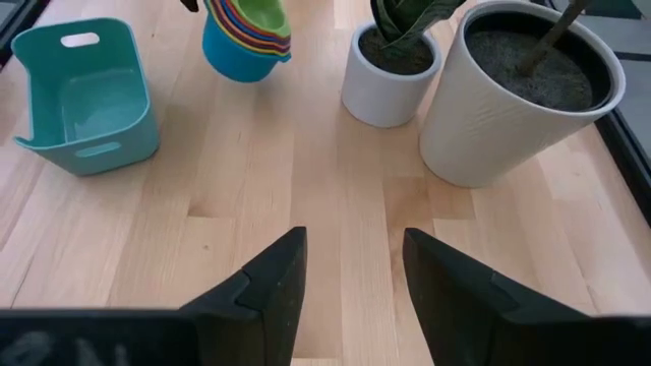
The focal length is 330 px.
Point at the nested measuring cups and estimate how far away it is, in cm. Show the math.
Position in the image: (244, 37)
Edge pixels: (202, 41), (290, 41)
Size in the image = 290 - 202 = 88 px
Real size: about 8.5 cm
Depth = focal length * real size / size in the image = 330 * 8.5 / 88 = 31.9 cm
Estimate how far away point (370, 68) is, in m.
0.324
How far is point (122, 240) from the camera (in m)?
0.284
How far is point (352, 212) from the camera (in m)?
0.323
